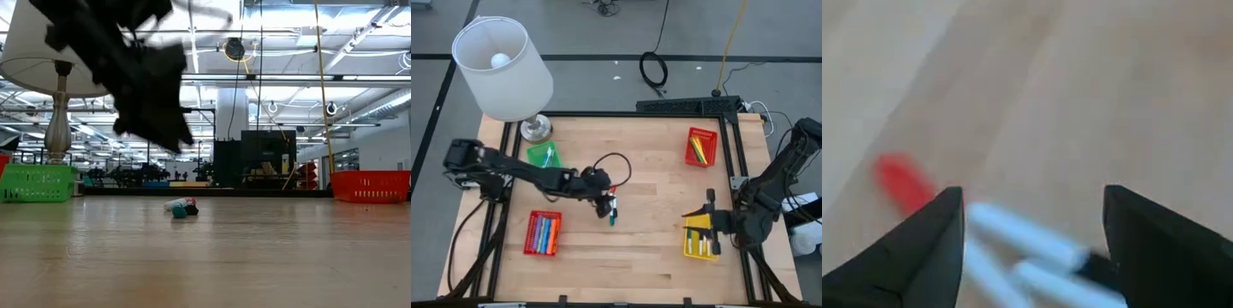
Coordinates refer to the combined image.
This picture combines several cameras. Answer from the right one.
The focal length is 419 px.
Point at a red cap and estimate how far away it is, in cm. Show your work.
Location: (903, 182)
Endpoints: (887, 193), (918, 168)
Size in the image = √((918 - 887)² + (193 - 168)²) = 40 px
Real size ≈ 1.8 cm
Distance from the camera = focal length · real size / size in the image = 419 · 1.8 / 40 = 18.9 cm
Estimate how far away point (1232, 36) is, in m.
0.251
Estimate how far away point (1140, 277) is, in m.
0.083
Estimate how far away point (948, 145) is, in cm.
19.7
